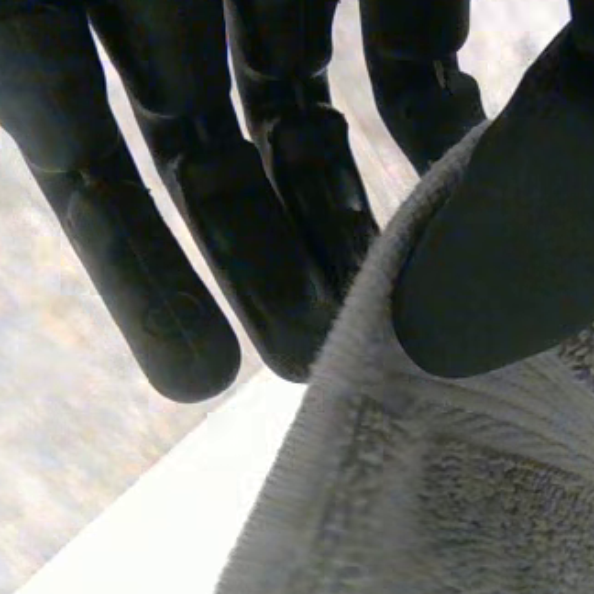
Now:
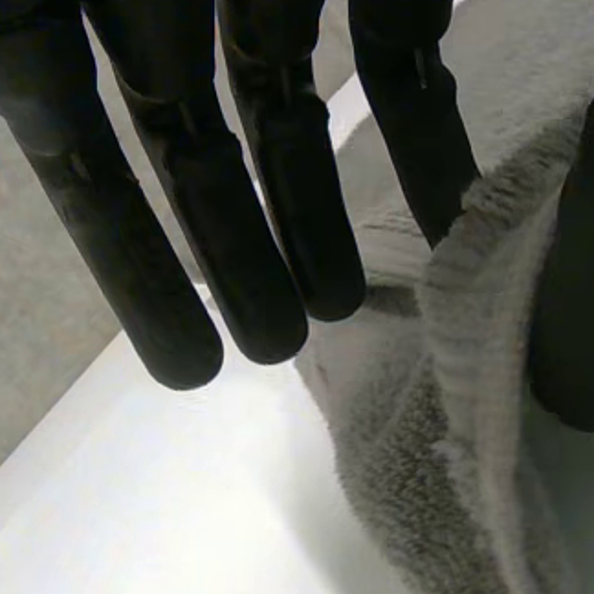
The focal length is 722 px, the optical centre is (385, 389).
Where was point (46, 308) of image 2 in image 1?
[105, 435]
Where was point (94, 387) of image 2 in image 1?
[150, 520]
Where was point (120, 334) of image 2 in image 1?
[168, 463]
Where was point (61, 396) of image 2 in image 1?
[104, 513]
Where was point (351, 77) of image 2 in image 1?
hidden
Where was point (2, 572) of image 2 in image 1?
out of view
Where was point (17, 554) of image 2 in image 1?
out of view
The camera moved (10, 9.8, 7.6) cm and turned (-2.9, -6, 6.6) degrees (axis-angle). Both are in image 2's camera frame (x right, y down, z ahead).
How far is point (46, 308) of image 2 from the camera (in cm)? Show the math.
Match in image 1: (105, 435)
Lens distortion: small
Without the rotation = (105, 435) rotated by (2.9, 6, -6.6) degrees = (194, 424)
Disparity in x = 194 - 46 = 148 px
Pixels from centre = 194 - 385 = -191 px
Depth = (focal length * move right - pixels from centre * move ahead) / disparity = (722 * 10 - (-191) * 7.6) / 148 = (7220 - (-1451.6)) / 148 = 8671.6 / 148 = 58.6 cm
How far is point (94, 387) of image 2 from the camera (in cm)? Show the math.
Match in image 1: (150, 520)
Lens distortion: small
Without the rotation = (150, 520) rotated by (2.9, 6, -6.6) degrees = (246, 501)
Disparity in x = 246 - 94 = 152 px
Pixels from centre = 246 - 385 = -139 px
Depth = (focal length * move right - pixels from centre * move ahead) / disparity = (722 * 10 - (-139) * 7.6) / 152 = (7220 - (-1056.4)) / 152 = 8276.4 / 152 = 54.4 cm
